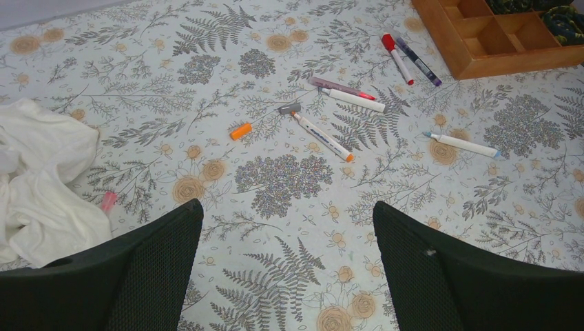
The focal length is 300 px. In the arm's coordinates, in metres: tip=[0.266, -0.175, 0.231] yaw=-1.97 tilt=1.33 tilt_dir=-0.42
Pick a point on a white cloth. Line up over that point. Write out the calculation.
White cloth: at (54, 225)
Spot straight below the gripper: (274, 266)
Gap right in the picture ≈ -0.232 m
Gap up in the picture ≈ 0.029 m
Picture right, in the arm's axes = (cos(yaw), sin(yaw)) = (cos(-1.97), sin(-1.97)) = (-0.389, -0.921)
Picture up, in the arm's axes = (-sin(yaw), cos(yaw)) = (0.921, -0.389)
Move = gap right × picture right + gap up × picture up = -0.232 × (-0.389, -0.921) + 0.029 × (0.921, -0.389) = (0.117, 0.202) m
Target = tip + move = (0.266, -0.175) + (0.117, 0.202) = (0.383, 0.027) m
Distance to move = √(0.117² + 0.202²) = 0.233 m
Lined up to begin with (within 0.02 m)? 0.233 ≥ 0.02, so no
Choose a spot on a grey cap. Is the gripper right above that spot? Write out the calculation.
Grey cap: at (288, 108)
Spot straight below the gripper: (274, 266)
Gap right in the picture ≈ 0.014 m
Gap up in the picture ≈ 0.223 m
Picture right, in the arm's axes = (cos(yaw), sin(yaw)) = (cos(-1.97), sin(-1.97)) = (-0.389, -0.921)
Picture up, in the arm's axes = (-sin(yaw), cos(yaw)) = (0.921, -0.389)
Move = gap right × picture right + gap up × picture up = 0.014 × (-0.389, -0.921) + 0.223 × (0.921, -0.389) = (0.200, -0.100) m
Target = tip + move = (0.266, -0.175) + (0.200, -0.100) = (0.466, -0.275) m
Distance to move = √(0.200² + (-0.100)²) = 0.224 m
Lined up (within 0.02 m)? 0.224 ≥ 0.02, so no
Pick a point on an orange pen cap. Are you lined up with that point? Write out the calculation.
Orange pen cap: at (244, 129)
Spot straight below the gripper: (274, 266)
Gap right in the picture ≈ -0.048 m
Gap up in the picture ≈ 0.181 m
Picture right, in the arm's axes = (cos(yaw), sin(yaw)) = (cos(-1.97), sin(-1.97)) = (-0.389, -0.921)
Picture up, in the arm's axes = (-sin(yaw), cos(yaw)) = (0.921, -0.389)
Move = gap right × picture right + gap up × picture up = -0.048 × (-0.389, -0.921) + 0.181 × (0.921, -0.389) = (0.185, -0.026) m
Target = tip + move = (0.266, -0.175) + (0.185, -0.026) = (0.451, -0.201) m
Distance to move = √(0.185² + (-0.026)²) = 0.187 m
Lined up (within 0.02 m)? 0.187 ≥ 0.02, so no
